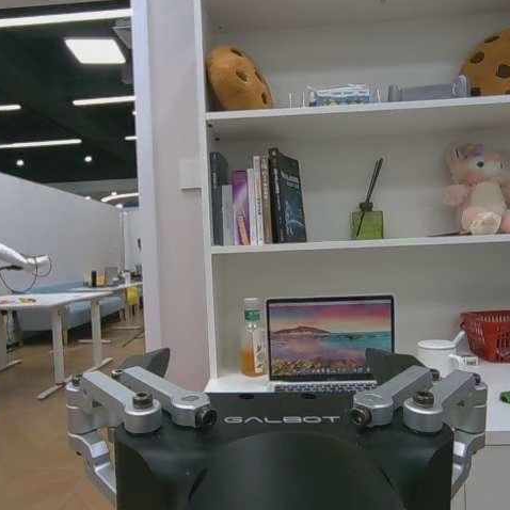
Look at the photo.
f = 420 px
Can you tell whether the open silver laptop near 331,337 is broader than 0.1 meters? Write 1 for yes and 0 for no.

1

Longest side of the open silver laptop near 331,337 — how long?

0.300 meters.

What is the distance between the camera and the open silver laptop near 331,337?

0.998 meters.

